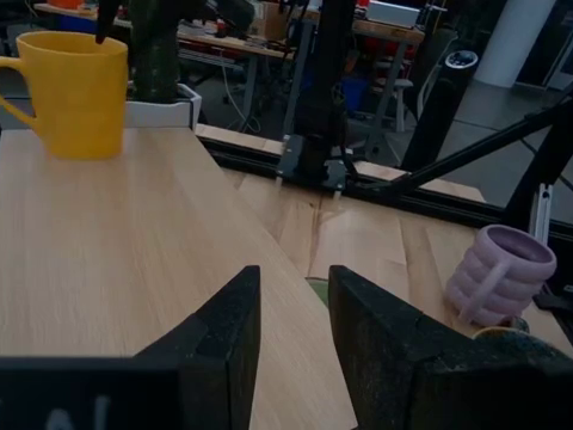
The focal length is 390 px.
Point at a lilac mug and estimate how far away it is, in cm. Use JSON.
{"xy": [506, 266], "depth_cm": 41.9}
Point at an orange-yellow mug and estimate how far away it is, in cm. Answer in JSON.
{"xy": [74, 72], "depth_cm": 31.3}
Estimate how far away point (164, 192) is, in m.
0.33
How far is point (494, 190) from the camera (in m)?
2.79
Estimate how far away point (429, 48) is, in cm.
279.4
